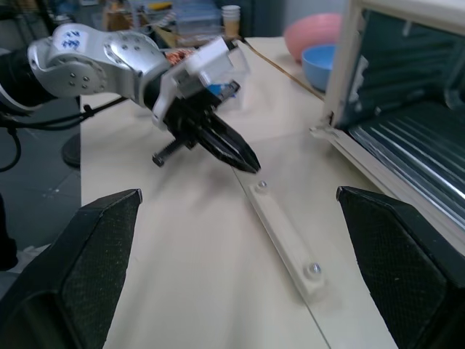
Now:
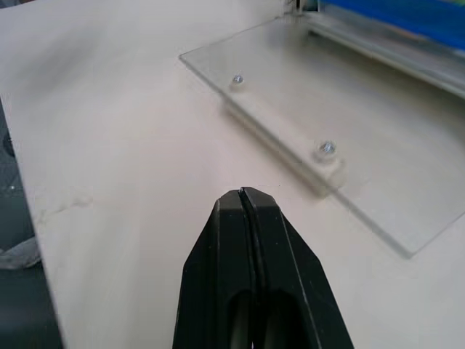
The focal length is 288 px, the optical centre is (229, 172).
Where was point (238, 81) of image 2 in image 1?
[263, 185]
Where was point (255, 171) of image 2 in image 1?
[257, 269]
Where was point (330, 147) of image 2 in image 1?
[318, 268]
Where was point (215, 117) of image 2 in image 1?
[239, 211]
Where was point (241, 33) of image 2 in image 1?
[279, 135]
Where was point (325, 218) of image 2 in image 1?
[299, 326]
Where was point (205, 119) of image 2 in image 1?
[231, 210]
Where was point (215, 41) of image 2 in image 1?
[256, 137]
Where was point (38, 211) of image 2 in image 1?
hidden
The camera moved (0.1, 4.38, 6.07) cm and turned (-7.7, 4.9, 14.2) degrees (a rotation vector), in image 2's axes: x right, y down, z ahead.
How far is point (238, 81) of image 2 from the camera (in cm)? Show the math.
Same point in image 1: (263, 185)
Lens distortion: small
Corrected for the turn = (263, 185) rotated by (7.7, -4.9, -14.2) degrees = (236, 141)
Parallax in y = 141 - 81 = 60 px
Pixels from centre = 141 - 172 = -31 px
Depth = (focal length · move down - pixels from centre · move ahead) / parallax = (288 · 4.38 - (-31) · 6.07) / 60 = (1261.44 - (-188.17)) / 60 = 1449.61 / 60 = 24.2 cm
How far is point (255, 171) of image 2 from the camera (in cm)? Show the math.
Same point in image 1: (257, 269)
Lens distortion: small
Corrected for the turn = (257, 269) rotated by (7.7, -4.9, -14.2) degrees = (249, 221)
Parallax in y = 221 - 171 = 50 px
Pixels from centre = 221 - 172 = 49 px
Depth = (focal length · move down - pixels from centre · move ahead) / parallax = (288 · 4.38 - 49 · 6.07) / 50 = (1261.44 - 297.43) / 50 = 964.01 / 50 = 19.3 cm
